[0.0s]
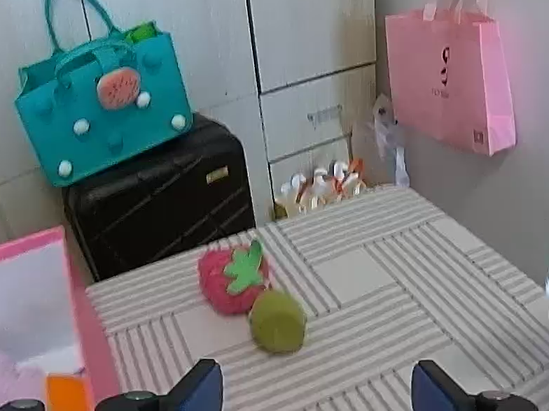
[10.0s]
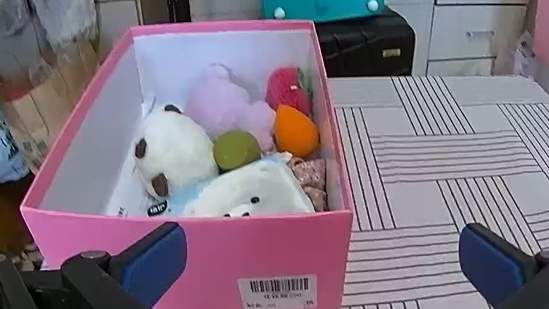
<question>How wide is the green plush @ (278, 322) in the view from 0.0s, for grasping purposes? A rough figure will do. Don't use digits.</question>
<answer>four centimetres</answer>
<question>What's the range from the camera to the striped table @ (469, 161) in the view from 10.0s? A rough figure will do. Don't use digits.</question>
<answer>forty-seven centimetres</answer>
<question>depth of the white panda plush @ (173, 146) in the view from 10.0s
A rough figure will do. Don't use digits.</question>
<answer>thirty-seven centimetres</answer>
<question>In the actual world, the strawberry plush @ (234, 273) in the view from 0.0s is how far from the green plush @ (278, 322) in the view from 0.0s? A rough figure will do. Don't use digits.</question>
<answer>six centimetres</answer>
